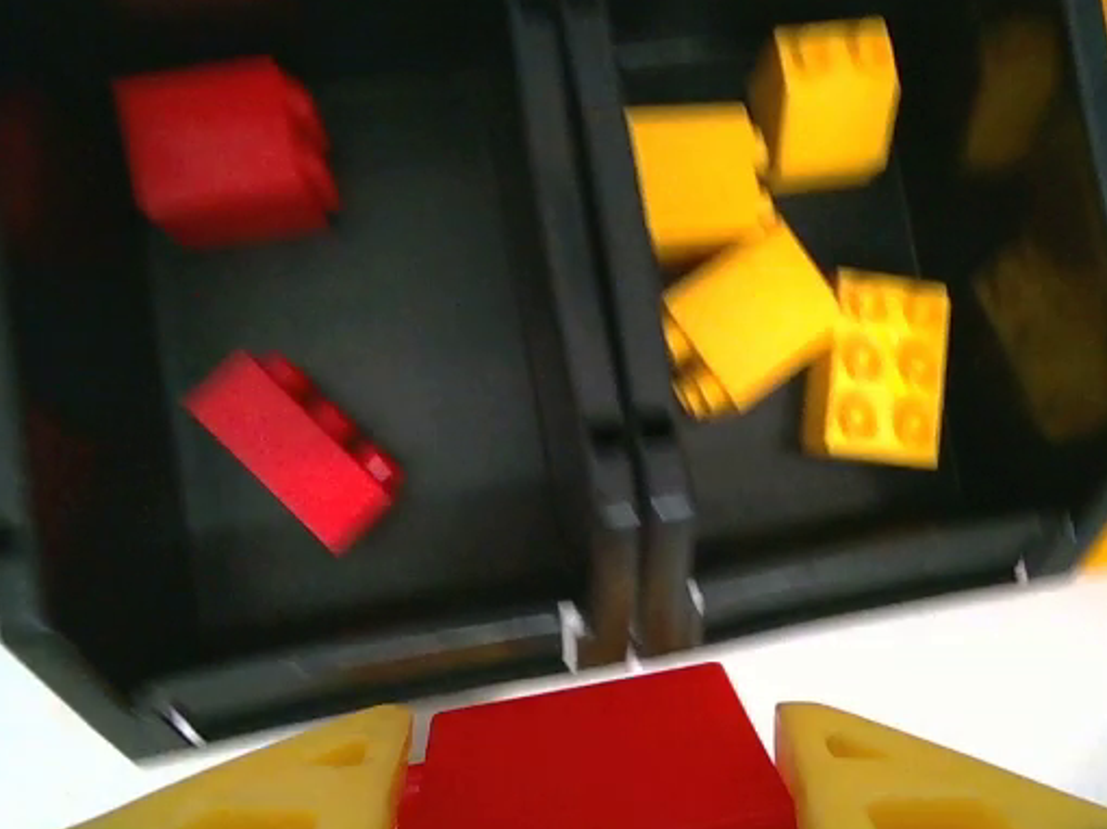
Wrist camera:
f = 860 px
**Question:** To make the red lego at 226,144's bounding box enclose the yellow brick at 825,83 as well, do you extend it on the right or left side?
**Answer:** right

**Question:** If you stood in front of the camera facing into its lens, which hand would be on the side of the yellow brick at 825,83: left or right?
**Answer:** left

